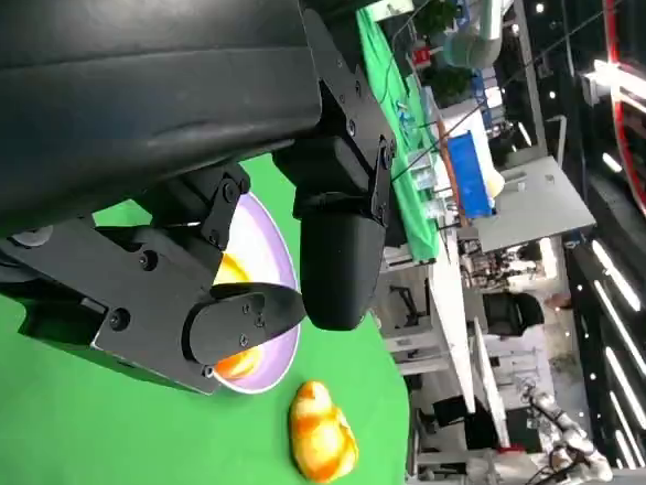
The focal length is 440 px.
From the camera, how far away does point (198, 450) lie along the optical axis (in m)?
0.32

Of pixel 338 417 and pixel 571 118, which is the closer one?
pixel 338 417

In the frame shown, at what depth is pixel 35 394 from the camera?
8.82 inches

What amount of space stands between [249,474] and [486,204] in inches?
38.40

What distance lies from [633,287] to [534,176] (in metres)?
3.73

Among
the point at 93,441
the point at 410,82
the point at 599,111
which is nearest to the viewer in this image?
the point at 93,441

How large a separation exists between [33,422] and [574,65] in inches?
247.55

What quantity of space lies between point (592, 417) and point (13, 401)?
220.05 inches

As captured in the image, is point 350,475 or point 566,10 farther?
point 566,10

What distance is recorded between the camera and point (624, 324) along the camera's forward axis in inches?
171.70

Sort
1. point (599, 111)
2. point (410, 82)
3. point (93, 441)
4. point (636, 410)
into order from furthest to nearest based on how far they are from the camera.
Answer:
point (599, 111)
point (636, 410)
point (410, 82)
point (93, 441)

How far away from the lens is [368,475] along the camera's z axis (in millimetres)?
582

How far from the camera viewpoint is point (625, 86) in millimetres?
4669

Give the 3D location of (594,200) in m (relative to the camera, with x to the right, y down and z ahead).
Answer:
(3.212, -0.505, 5.048)

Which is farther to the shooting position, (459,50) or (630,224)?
(630,224)

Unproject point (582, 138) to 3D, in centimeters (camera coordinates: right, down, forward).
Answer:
(326.7, -131.9, 538.2)

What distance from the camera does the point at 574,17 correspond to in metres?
4.68

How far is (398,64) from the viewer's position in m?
1.28

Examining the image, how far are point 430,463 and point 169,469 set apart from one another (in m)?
2.77

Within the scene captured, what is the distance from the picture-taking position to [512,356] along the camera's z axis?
14.423 ft

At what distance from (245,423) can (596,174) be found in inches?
245.61

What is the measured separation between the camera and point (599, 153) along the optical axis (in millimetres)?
5356

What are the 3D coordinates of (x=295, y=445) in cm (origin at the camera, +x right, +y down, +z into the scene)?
(-2.7, 20.2, 42.7)
